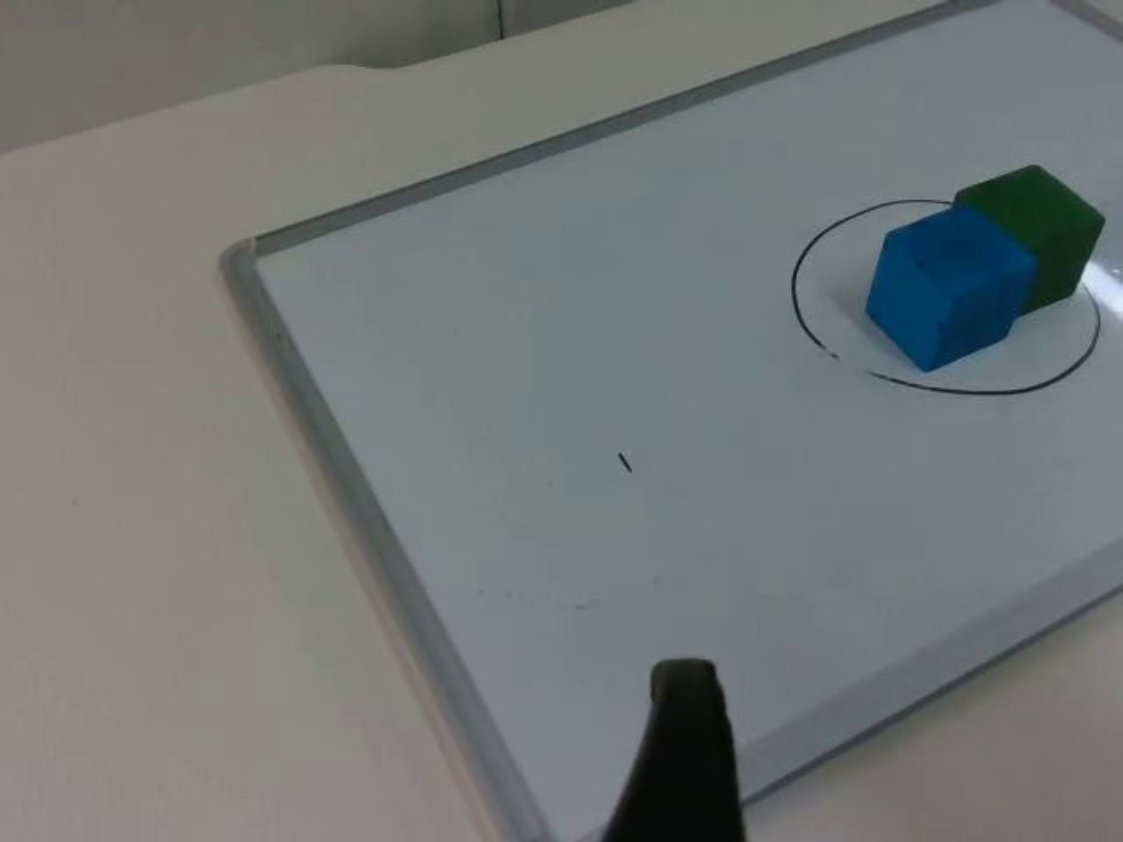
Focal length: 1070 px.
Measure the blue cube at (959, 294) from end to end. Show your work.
Physical size ≈ 7.6 cm
Opposite edges: (895, 230), (1003, 338)
Apparent size = √((1003 - 895)² + (338 - 230)²) = 153 px
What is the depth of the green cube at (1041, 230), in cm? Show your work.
Physical size ≈ 6.5 cm
Opposite edges: (1007, 174), (1076, 285)
Apparent size = √((1076 - 1007)² + (285 - 174)²) = 131 px
Distance = focal length × physical size / apparent size = 1070 × 6.5 / 131 = 53.1 cm
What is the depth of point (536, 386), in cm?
52.0
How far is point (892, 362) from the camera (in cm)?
52.0
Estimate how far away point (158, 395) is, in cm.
52.8
